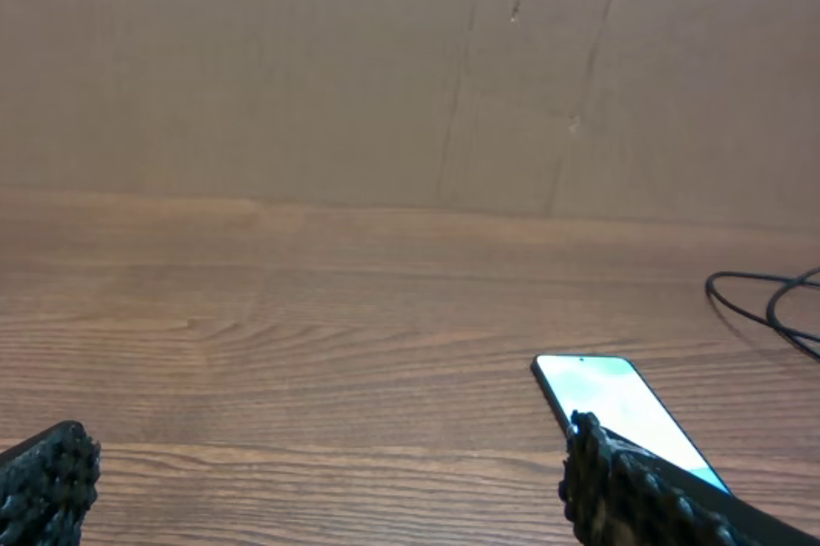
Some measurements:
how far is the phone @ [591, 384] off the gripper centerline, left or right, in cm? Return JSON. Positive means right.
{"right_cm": 18.3}
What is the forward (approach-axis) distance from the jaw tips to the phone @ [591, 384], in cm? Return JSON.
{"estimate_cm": 21.2}
